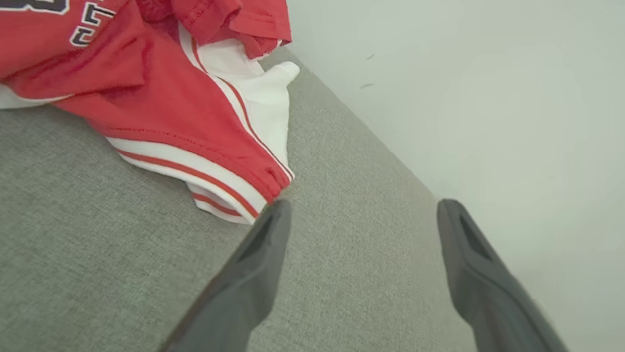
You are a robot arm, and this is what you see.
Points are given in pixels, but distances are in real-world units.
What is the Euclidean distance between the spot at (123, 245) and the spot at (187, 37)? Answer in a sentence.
The spot at (187, 37) lies at a distance from the spot at (123, 245) of about 14.9 centimeters.
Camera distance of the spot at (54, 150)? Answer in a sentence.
The spot at (54, 150) is at a depth of 18.3 centimeters.
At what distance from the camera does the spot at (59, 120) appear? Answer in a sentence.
The estimated depth of the spot at (59, 120) from the camera is 19.1 centimeters.
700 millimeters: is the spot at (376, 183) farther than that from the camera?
nope
